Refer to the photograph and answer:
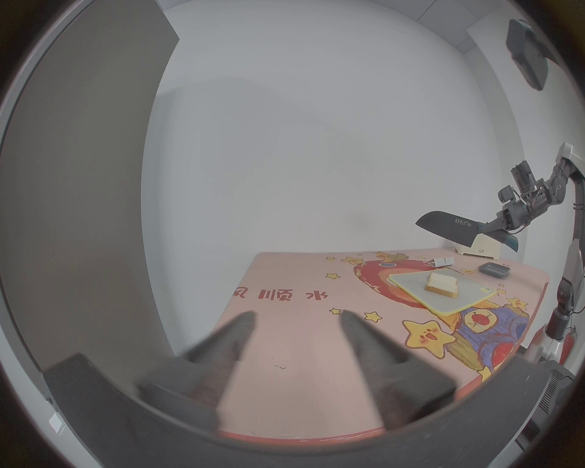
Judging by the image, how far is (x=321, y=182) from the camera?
609 millimetres

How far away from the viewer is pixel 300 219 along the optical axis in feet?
2.033

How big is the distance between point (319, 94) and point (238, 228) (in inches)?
26.57

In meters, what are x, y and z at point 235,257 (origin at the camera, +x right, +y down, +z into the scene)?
(-0.231, 0.098, 0.615)

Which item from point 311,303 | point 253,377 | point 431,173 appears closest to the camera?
point 253,377

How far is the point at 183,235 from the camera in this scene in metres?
0.589

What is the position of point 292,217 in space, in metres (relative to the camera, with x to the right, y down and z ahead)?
(-0.004, -0.061, 0.616)

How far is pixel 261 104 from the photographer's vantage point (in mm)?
546

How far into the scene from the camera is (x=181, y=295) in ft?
2.022

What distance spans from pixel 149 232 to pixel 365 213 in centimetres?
96.5

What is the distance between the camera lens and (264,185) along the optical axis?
594mm

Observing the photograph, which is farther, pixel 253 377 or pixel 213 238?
pixel 213 238

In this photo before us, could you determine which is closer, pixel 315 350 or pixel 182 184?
pixel 315 350

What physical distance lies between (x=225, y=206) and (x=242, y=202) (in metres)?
0.073

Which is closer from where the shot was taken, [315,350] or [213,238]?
[315,350]

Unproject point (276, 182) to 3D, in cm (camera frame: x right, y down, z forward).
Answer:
(-6.7, -19.7, 59.6)

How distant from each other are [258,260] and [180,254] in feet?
1.237

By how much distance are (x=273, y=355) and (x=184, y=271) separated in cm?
63.8

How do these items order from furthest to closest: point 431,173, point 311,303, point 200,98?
point 431,173
point 200,98
point 311,303

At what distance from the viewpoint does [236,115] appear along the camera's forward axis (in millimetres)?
543

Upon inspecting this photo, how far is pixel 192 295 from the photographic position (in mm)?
619

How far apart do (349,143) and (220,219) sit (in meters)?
0.614

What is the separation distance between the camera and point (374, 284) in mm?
345
